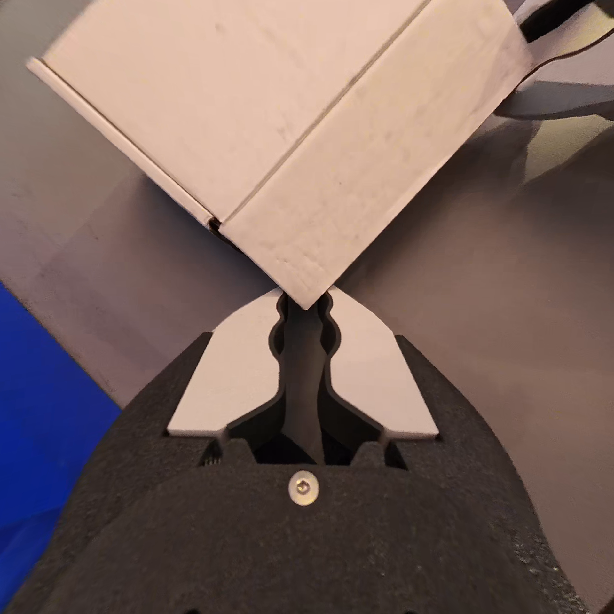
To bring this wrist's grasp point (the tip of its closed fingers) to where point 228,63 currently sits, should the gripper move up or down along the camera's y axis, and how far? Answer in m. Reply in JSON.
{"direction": "up", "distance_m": 0.085}

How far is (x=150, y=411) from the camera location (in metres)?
0.067

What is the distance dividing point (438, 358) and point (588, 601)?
12.3cm

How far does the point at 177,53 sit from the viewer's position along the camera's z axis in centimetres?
9.7

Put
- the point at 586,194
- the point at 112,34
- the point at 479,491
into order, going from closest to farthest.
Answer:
the point at 479,491 → the point at 112,34 → the point at 586,194

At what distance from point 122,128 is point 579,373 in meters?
0.231

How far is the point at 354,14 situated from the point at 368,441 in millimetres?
153

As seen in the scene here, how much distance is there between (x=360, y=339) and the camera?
93 millimetres

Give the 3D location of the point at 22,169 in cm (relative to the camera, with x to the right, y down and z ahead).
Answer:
(-20.5, -9.9, 18.6)

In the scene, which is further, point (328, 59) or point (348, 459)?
point (348, 459)

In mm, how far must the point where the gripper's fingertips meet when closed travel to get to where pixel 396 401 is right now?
85

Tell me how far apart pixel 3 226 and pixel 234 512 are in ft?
0.855

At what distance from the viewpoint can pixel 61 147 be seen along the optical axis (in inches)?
7.23

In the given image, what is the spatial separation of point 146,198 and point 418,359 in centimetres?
18.9

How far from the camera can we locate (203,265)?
16.0 centimetres

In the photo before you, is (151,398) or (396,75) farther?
(396,75)

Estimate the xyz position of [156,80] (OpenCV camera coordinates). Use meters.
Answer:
(-0.057, -0.085, 0.097)

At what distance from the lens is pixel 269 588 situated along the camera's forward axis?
38mm

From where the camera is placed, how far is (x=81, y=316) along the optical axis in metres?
0.167

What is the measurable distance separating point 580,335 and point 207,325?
20.0cm

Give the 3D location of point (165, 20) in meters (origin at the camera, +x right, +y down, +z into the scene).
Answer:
(-0.053, -0.107, 0.096)

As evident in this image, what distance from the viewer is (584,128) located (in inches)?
5.52

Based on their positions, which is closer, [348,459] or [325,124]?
[325,124]

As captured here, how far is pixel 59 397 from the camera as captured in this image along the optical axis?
0.131 m

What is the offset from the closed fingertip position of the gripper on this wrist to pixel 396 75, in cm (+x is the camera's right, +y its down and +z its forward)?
(3.7, -8.5, -3.9)

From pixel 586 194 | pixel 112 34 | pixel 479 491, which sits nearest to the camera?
pixel 479 491

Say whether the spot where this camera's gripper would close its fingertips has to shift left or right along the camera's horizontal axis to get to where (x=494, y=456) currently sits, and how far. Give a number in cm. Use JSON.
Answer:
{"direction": "right", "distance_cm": 4.4}
